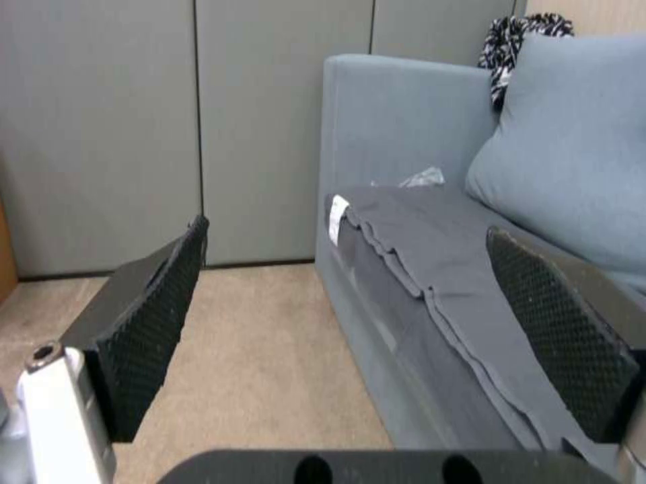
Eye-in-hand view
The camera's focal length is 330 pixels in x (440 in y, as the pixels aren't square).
> What's the distance from my viewpoint to the surface at [508, 31]?
[A] 53.2 cm
[B] 26.1 cm
[C] 108.5 cm
C
> Roughly how far is the surface at [615, 206] from the surface at [297, 131] in the actual scene?
[A] 188.5 cm
[B] 56.3 cm
[C] 84.2 cm
[D] 126.0 cm
C
> I want to know how far the surface at [365, 125] is from the surface at [481, 144].
[A] 60.2 cm
[B] 41.7 cm
B
> Which one is farther, camera-wise: the surface at [565, 158] or the surface at [297, 131]?
[A] the surface at [297, 131]
[B] the surface at [565, 158]
A
> how far away is the surface at [299, 400] from the surface at [565, 158]
[A] 71.3 cm
[B] 43.6 cm
[C] 116.7 cm
A
> Need depth of the surface at [481, 144] from the camera.
[A] 486.8 cm
[B] 229.3 cm
[C] 1033.5 cm
[D] 108.0 cm
D
